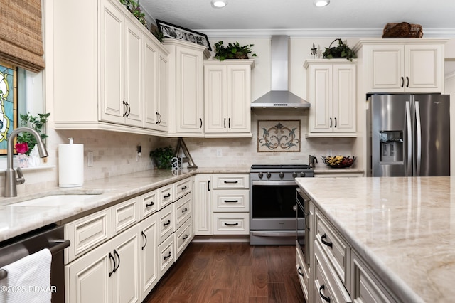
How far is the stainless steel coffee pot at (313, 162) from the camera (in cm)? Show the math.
Edge pixels: (313, 155), (313, 168)
Physical size ≈ 18.0 cm
Size in pixels = 168 - 155 = 13 px
Focal length ≈ 300 px
Distance = focal length * physical size / size in pixels = 300 * 18.0 / 13 = 415.4 cm
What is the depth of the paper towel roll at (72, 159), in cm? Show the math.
Edge pixels: (71, 137), (71, 187)
Physical size ≈ 33.0 cm
Size in pixels = 187 - 137 = 50 px
Distance = focal length * physical size / size in pixels = 300 * 33.0 / 50 = 198.0 cm
